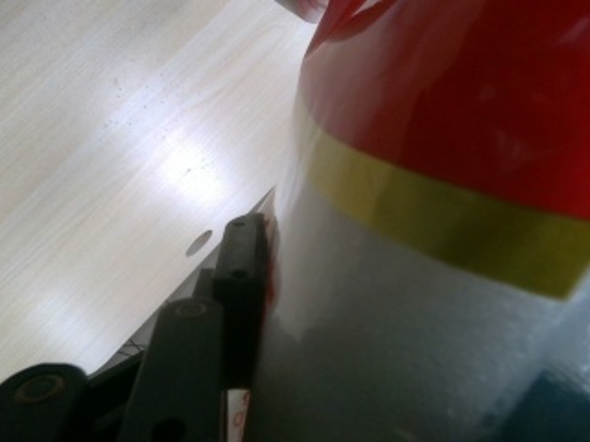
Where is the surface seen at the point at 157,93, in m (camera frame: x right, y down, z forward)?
(-0.090, -0.084, 0.257)

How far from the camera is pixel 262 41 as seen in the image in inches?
11.83

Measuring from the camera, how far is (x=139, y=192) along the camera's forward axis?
321 mm

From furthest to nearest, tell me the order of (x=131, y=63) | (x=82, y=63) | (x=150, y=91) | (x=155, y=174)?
(x=155, y=174), (x=150, y=91), (x=131, y=63), (x=82, y=63)

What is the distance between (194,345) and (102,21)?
0.595 feet

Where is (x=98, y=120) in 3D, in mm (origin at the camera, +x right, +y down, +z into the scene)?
(-117, -60, 232)

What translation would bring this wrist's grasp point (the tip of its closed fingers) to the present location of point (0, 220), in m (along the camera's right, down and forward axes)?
(-0.174, -0.007, 0.111)

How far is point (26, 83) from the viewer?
0.174 m

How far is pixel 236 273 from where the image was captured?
0.087m

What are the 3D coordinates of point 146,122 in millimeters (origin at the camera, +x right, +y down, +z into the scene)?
(-102, -68, 268)

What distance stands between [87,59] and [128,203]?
0.482ft

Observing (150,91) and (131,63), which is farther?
(150,91)

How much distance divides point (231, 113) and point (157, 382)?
304 millimetres

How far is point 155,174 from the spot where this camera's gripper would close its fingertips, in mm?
242

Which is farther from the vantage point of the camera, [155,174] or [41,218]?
[155,174]

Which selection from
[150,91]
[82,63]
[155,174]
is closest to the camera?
[82,63]

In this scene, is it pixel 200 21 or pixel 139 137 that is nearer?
pixel 200 21

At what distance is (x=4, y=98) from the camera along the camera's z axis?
17.0cm

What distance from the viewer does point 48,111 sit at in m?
0.196

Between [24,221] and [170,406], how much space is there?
244 mm

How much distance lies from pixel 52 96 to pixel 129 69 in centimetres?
4.8

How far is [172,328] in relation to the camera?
0.070 meters

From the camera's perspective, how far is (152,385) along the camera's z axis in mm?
58

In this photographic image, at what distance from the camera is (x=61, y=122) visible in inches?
8.20

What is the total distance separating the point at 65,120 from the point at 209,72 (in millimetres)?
109
